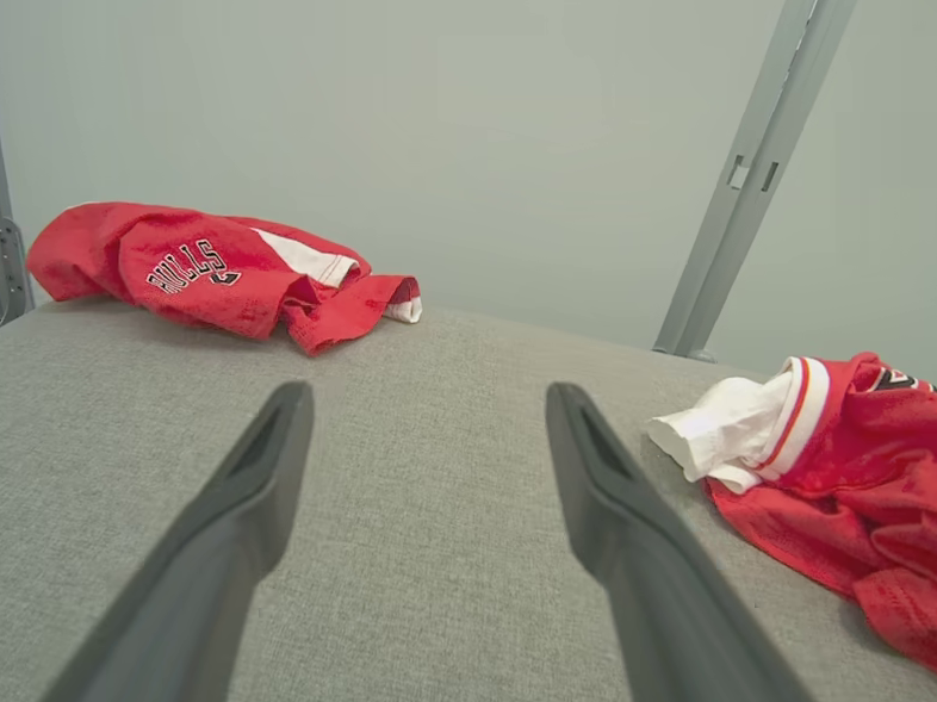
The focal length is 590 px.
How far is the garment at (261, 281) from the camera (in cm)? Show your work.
Real size ~ 27.8 cm
Opposite edges: (40, 234), (418, 315)
Apparent size = sqrt((418 - 40)**2 + (315 - 234)**2) = 387 px
Depth = focal length * real size / apparent size = 590 * 27.8 / 387 = 42.4 cm
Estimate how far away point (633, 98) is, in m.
0.602
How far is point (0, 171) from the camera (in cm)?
75.2
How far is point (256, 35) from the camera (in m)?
0.623
